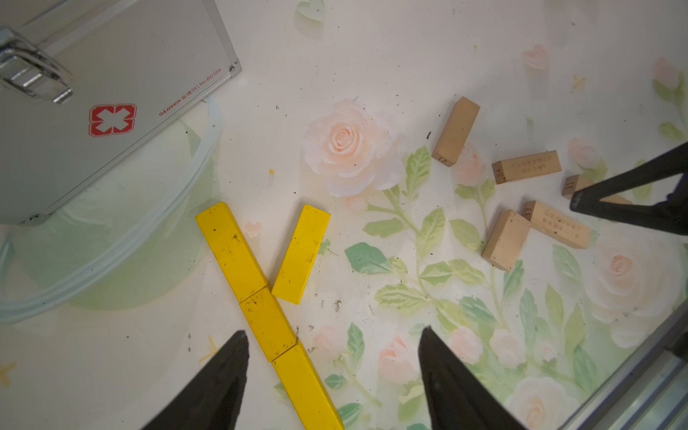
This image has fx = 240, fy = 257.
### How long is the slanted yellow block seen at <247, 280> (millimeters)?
90 millimeters

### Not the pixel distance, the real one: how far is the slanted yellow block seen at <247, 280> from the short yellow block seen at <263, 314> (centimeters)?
3.5 centimeters

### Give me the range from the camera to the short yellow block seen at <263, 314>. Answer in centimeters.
23.2 centimeters

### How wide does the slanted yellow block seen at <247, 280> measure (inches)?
1.2 inches

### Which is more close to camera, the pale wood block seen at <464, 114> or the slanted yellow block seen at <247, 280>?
the slanted yellow block

